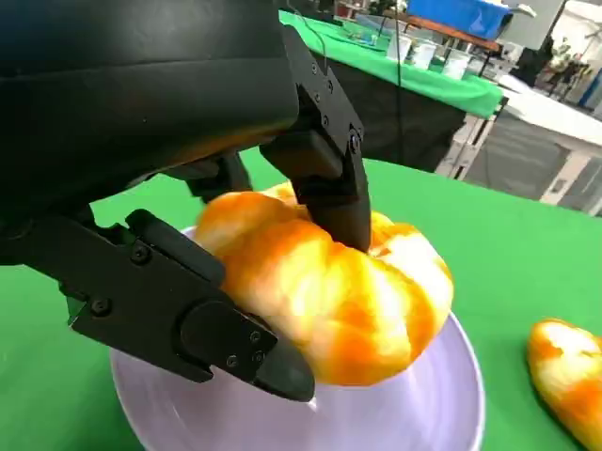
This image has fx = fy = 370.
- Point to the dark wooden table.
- I can't find the dark wooden table in this picture.
